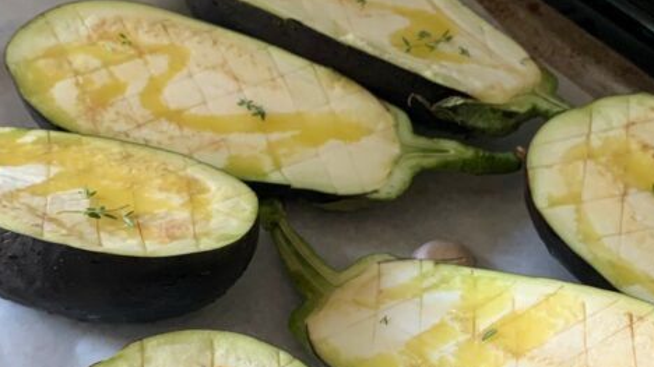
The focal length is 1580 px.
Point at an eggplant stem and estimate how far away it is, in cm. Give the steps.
Location: (459, 156)
Endpoints: (405, 148), (520, 165)
Span in pixels = sqrt((520 - 405)^2 + (165 - 148)^2) = 116 px
Real span: about 4.6 cm
Depth = focal length * real span / span in pixels = 1580 * 4.6 / 116 = 62.7 cm
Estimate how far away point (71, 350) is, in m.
0.57
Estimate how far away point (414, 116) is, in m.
0.66
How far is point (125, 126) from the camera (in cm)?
62.4
